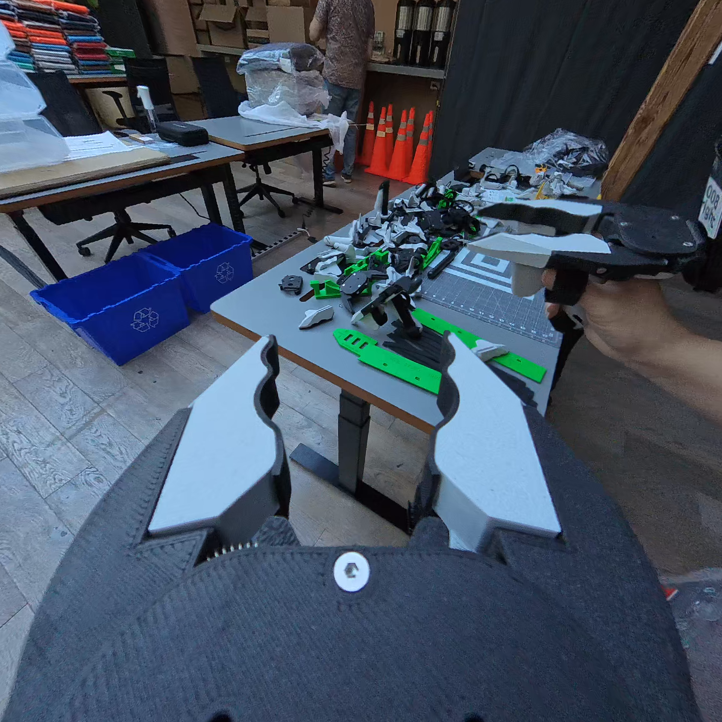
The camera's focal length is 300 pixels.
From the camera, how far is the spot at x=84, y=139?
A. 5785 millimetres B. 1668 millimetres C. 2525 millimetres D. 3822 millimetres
B. 1668 millimetres
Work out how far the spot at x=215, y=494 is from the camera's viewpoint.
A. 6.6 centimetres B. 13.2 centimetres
A. 6.6 centimetres
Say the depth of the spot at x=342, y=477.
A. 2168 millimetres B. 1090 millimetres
B. 1090 millimetres
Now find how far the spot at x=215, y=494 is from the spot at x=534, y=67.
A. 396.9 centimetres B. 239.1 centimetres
A. 396.9 centimetres
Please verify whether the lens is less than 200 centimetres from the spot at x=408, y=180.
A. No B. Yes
A. No
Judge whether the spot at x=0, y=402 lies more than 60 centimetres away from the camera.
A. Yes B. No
A. Yes
